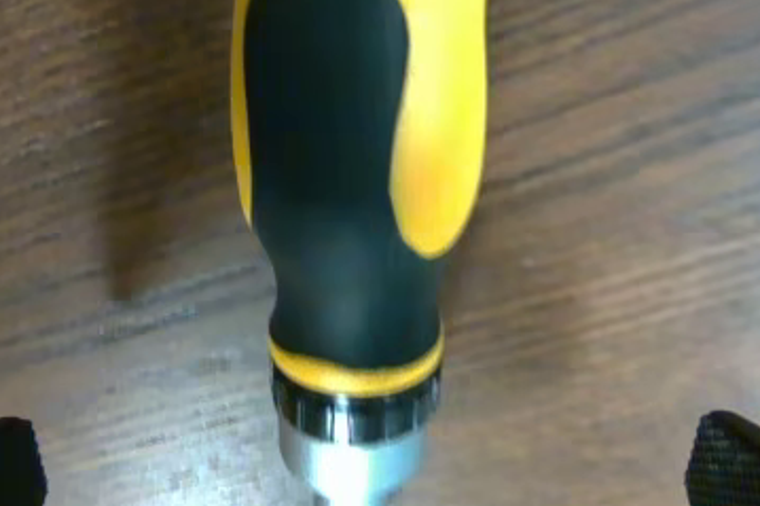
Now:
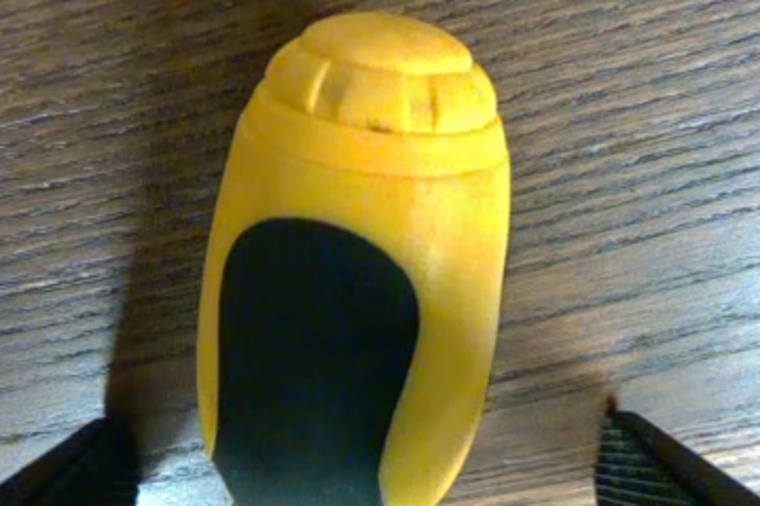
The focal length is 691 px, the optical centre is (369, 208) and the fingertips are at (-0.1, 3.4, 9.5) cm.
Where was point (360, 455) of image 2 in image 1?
[372, 173]
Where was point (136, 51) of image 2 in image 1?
out of view
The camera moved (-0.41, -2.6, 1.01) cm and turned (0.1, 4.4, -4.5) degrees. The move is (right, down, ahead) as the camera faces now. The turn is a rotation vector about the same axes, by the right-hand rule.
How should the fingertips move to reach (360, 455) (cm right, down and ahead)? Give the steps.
In image 1: (372, 173)
Lens distortion: small
Without the rotation = (372, 173) rotated by (-0.1, -4.4, 4.5) degrees = (322, 172)
Parallax in y = 172 - 455 = -283 px
Pixels from centre = 172 - 208 = -36 px
Depth = (focal length · move down - pixels from centre · move ahead) / parallax = (691 · (-2.6) - (-36) · 1.01) / (-283) = (-1796.6 - (-36.36)) / (-283) = -1760.24 / (-283) = 6.2 cm
Right of the camera = (x - centre x) · depth / focal length = (360 - 369) · 6.2 / 691 = -0.1 cm
Down from the camera = (y - centre y) · depth / focal length = (455 - 208) · 6.2 / 691 = 2.2 cm
Offset = (right, down, depth) - fingertips = (-0.1, 2.2, 6.2) - (-0.1, 3.4, 9.5) = (0.0, -1.2, -3.3) cm
Would closing now pinch that exact spot? no
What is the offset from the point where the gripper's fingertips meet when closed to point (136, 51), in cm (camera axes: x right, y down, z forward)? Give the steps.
In image 1: out of view, so can't triangulate
Estimated depth ≈ 8.1 cm
Right of the camera = (x - centre x) · depth / focal length = (136 - 369) · 8.1 / 691 = -2.7 cm
Down from the camera = (y - centre y) · depth / focal length = (51 - 208) · 8.1 / 691 = -1.8 cm
Offset = (right, down, depth) - fingertips = (-2.7, -1.8, 8.1) - (-0.1, 3.4, 9.5) = (-2.6, -5.2, -1.4) cm
Would closing now pinch that exact spot? no
